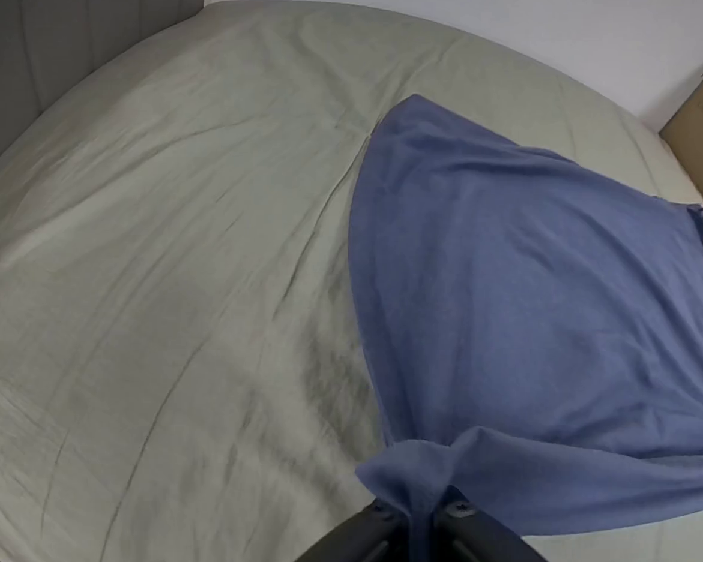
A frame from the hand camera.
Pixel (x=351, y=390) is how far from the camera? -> 0.195 m
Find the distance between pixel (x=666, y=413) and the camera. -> 0.197 m
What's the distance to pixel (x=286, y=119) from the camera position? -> 0.346 m
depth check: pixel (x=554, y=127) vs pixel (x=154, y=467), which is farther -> Pixel (x=554, y=127)
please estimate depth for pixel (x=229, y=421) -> 0.176 m
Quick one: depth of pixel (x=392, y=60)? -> 0.501 m
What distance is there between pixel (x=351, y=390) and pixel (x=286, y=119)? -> 0.291 m
